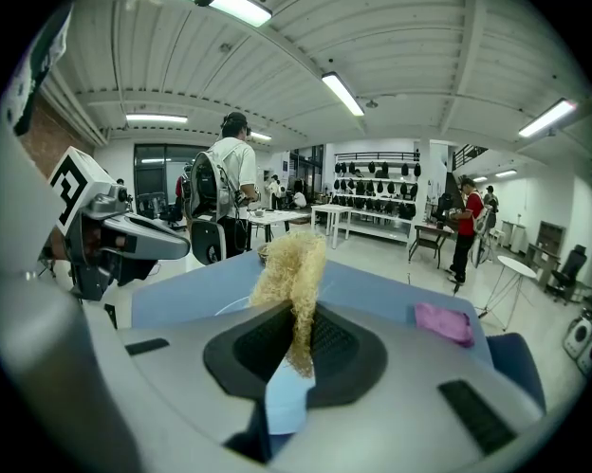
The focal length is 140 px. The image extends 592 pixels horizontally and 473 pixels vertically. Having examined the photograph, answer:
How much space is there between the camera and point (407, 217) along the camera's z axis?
244.9 cm

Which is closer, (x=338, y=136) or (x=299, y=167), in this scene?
(x=338, y=136)

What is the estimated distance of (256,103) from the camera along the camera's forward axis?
2.15m

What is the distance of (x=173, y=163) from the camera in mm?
3301

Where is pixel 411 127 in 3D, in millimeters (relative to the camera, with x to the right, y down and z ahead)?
(2617, -2468, 2173)

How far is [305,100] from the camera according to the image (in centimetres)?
207.0

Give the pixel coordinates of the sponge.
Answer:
(290,278)

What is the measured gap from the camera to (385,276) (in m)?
1.72

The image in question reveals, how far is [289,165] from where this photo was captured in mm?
4872

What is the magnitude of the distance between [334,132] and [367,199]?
227.5 cm

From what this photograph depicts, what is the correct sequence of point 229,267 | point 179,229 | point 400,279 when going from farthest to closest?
point 179,229 > point 400,279 > point 229,267

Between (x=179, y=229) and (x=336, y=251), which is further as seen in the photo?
(x=179, y=229)

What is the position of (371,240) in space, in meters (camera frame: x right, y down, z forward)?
(1.688, 0.094, 2.974)

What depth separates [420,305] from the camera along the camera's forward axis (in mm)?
259

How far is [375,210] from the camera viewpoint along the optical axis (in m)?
2.99

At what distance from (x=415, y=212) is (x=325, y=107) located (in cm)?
277.7

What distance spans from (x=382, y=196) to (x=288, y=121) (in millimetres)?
2929

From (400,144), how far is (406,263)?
21.241 ft
